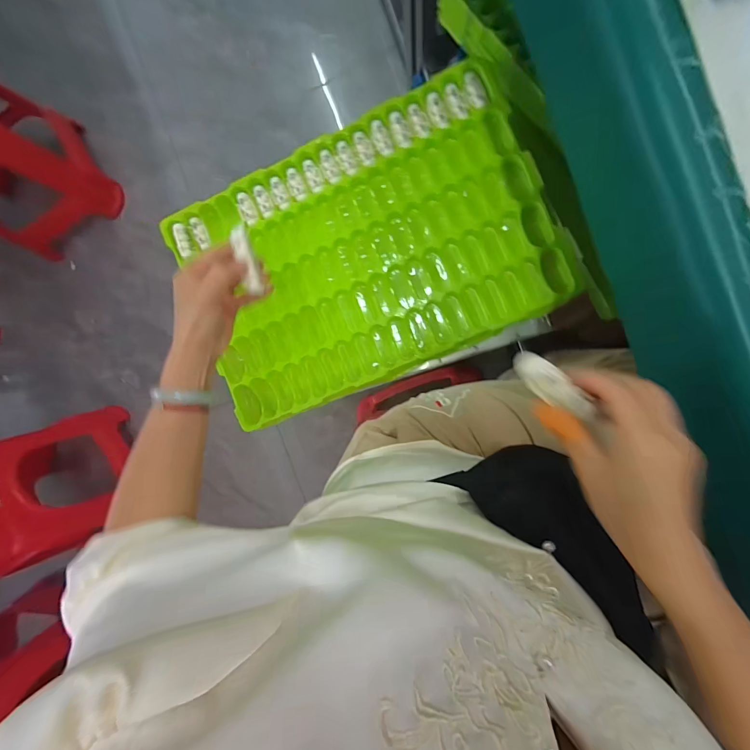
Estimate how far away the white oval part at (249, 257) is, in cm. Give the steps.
Edge pixels: (237, 225), (258, 297)
Real size ~ 7.4 cm
Apparent size = sqrt((258 - 237)**2 + (297 - 225)**2) = 75 px
Focal length ~ 360 px
Distance = focal length * real size / apparent size = 360 * 7.4 / 75 = 35.5 cm
